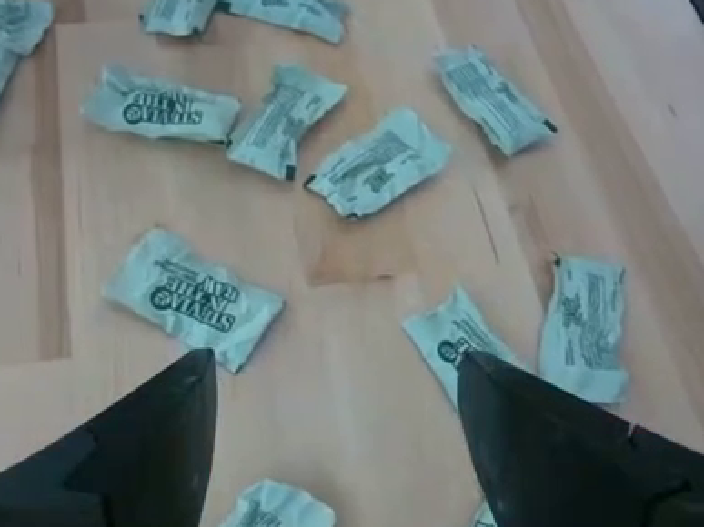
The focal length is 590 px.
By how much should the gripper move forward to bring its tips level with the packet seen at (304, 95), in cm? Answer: 16.6 cm
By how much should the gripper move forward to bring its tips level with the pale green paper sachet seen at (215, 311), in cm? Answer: 9.9 cm
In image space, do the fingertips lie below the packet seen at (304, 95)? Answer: yes
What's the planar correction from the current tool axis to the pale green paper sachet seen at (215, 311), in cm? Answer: left 3.6 cm, then down 3.1 cm
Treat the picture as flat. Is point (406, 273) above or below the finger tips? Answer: above
